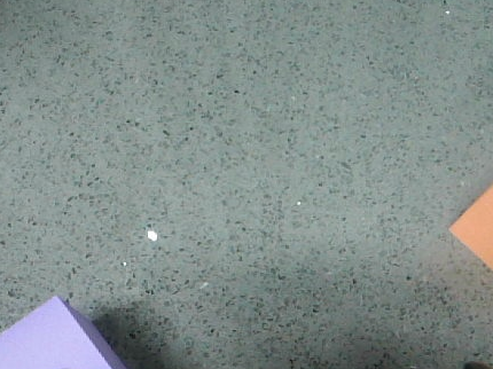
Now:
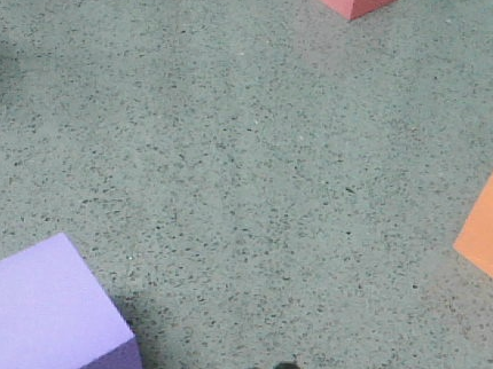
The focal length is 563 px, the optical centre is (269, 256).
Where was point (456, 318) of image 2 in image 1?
[447, 310]
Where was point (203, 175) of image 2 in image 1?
[191, 157]
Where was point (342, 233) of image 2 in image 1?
[337, 219]
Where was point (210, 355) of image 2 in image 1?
[211, 366]
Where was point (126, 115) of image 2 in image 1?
[100, 80]
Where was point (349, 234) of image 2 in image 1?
[344, 220]
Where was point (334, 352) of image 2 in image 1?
[328, 355]
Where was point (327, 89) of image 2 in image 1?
[322, 28]
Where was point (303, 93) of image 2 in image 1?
[295, 34]
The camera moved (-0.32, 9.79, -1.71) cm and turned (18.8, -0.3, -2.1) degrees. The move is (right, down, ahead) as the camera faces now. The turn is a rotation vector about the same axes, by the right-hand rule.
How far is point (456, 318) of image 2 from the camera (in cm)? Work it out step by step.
Same point in image 1: (447, 310)
Lens distortion: small
Without the rotation = (447, 310) rotated by (-18.8, 0.3, 2.1) degrees = (461, 518)
Shift in y = 518 − 318 = 200 px
Pixels from centre = 518 − 256 = 262 px
Depth = (focal length × move down − pixels from centre × move ahead) / shift = (563 × 9.79 − 262 × (-1.71)) / 200 = (5511.77 − (-448.02)) / 200 = 5959.79 / 200 = 29.8 cm
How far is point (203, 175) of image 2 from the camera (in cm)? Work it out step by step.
Same point in image 1: (191, 157)
Lens distortion: small
Without the rotation = (191, 157) rotated by (-18.8, 0.3, 2.1) degrees = (195, 341)
Shift in y = 341 − 175 = 166 px
Pixels from centre = 341 − 256 = 85 px
Depth = (focal length × move down − pixels from centre × move ahead) / shift = (563 × 9.79 − 85 × (-1.71)) / 166 = (5511.77 − (-145.35)) / 166 = 5657.12 / 166 = 34.1 cm
